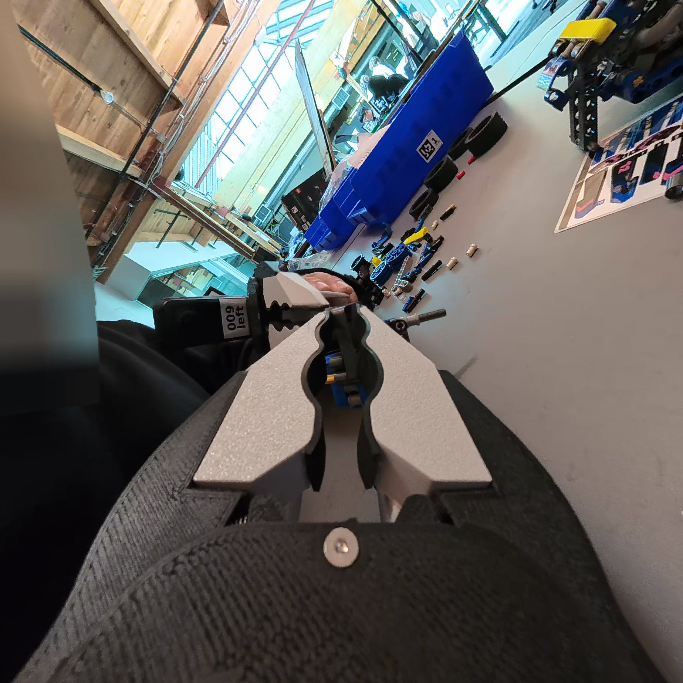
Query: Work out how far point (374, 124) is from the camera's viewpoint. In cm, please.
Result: 456.2cm
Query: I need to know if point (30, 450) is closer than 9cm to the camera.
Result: No
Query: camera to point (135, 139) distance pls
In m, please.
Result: 4.296m
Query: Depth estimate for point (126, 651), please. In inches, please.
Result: 1.6in
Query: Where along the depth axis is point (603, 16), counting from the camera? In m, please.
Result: 0.154m
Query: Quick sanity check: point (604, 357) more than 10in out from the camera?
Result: No
